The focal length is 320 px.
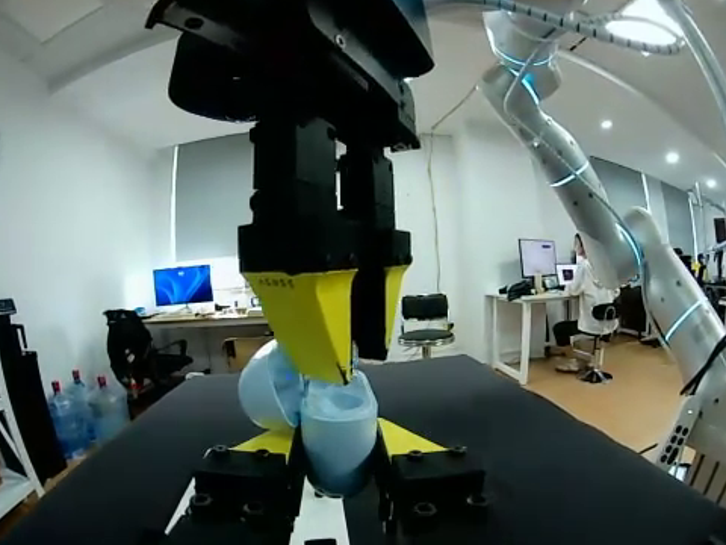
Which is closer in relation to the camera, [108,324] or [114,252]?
[108,324]

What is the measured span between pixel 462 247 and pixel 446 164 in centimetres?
84.9

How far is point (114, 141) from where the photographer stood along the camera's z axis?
81.38 inches

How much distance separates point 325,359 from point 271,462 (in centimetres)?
3.3

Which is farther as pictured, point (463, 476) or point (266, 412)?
point (266, 412)

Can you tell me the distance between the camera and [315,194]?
77 mm

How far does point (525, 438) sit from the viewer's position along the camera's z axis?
320 millimetres

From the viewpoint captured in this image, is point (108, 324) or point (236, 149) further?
point (236, 149)

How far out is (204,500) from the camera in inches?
2.28

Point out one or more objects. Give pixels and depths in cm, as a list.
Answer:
- light blue earbud case [335, 423]: 8.5 cm

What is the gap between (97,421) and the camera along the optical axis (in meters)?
1.21

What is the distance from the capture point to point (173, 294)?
243.5cm

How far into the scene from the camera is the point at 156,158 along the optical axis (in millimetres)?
2726

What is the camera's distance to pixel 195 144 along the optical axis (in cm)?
277.1

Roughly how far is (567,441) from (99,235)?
9.717 ft

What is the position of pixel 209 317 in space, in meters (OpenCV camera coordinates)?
(-1.091, 0.305, 2.070)

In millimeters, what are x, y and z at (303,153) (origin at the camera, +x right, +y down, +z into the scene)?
(-14, -30, 74)

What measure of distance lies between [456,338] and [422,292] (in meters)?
0.53
